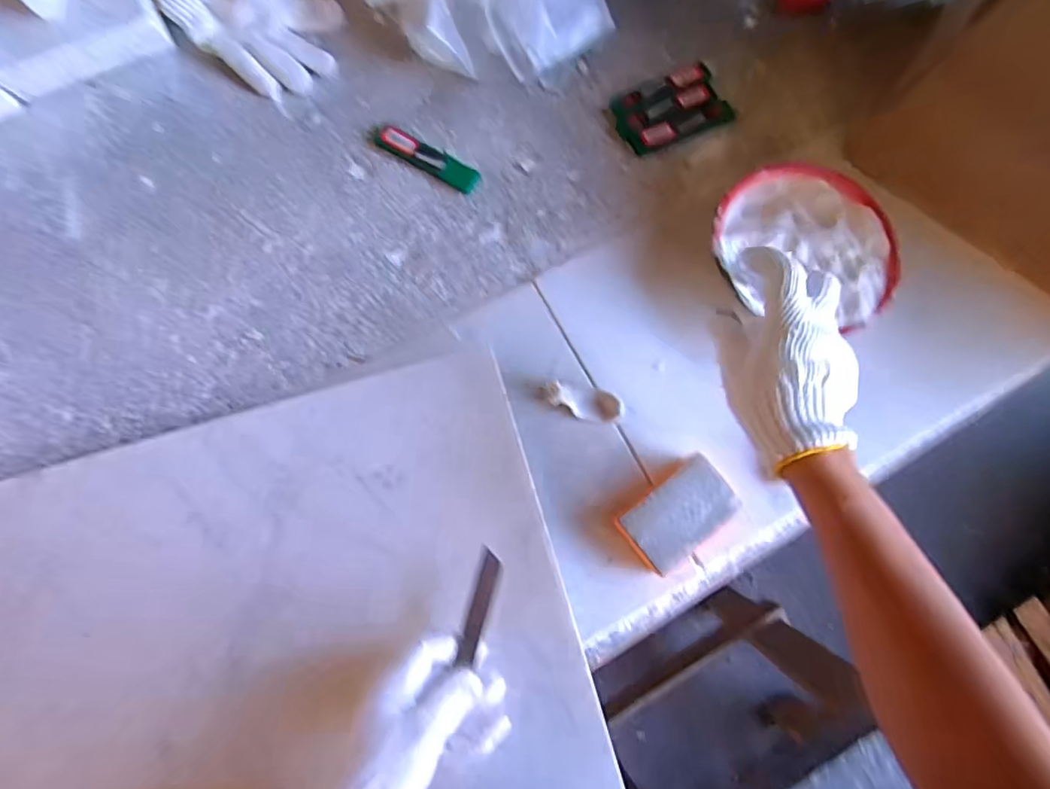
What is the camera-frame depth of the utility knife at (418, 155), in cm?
55.7
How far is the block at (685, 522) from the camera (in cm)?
46.1
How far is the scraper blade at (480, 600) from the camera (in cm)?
40.1
